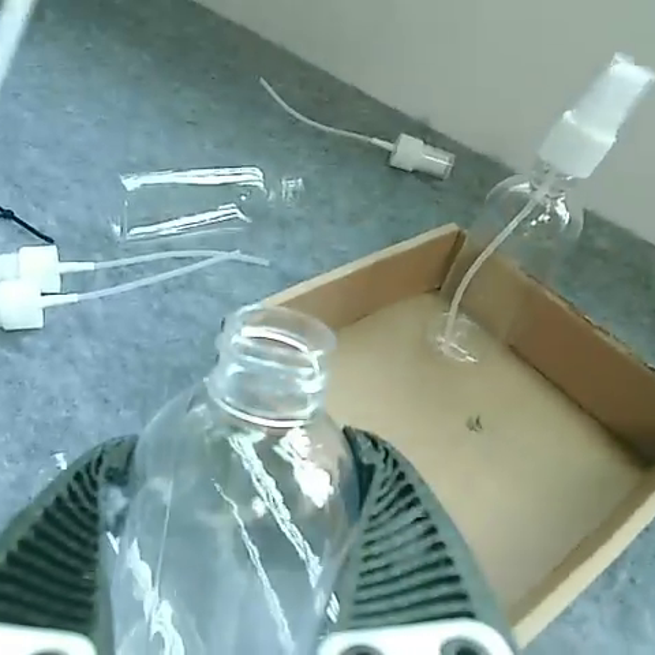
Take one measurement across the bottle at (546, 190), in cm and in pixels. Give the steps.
Real span ≈ 14.8 cm
Opposite edges: (455, 358), (621, 55)
Apparent span = sqrt((621 - 455)^2 + (358 - 55)^2) = 345 px
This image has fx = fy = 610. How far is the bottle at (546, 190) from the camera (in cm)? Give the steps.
Depth = focal length * real span / apparent span = 610 * 14.8 / 345 = 26.2 cm
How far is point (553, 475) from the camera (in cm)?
27.2
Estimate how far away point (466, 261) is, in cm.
28.9
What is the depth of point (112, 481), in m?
0.104
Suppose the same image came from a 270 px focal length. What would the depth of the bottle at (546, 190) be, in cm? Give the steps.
Depth = focal length * real span / apparent span = 270 * 14.8 / 345 = 11.6 cm
